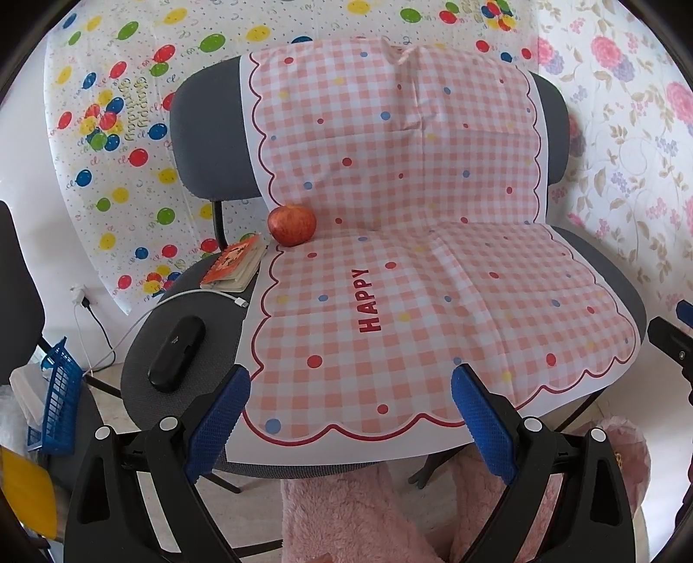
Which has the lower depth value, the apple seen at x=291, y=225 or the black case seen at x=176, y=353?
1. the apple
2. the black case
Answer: 2.
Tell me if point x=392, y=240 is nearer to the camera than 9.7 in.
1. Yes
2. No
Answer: 2.
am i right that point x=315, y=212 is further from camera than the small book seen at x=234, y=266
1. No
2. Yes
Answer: 2.
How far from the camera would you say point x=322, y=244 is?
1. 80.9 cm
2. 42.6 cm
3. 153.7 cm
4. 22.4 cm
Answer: 2.
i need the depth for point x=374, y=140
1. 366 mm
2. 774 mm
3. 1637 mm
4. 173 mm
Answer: 1.
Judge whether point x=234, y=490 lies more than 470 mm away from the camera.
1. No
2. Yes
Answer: 2.
